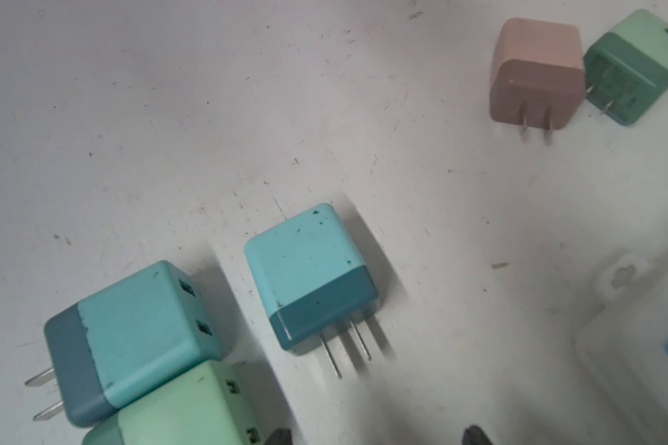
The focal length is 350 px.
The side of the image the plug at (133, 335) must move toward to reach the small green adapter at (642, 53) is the right.
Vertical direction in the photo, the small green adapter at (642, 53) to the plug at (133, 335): down.
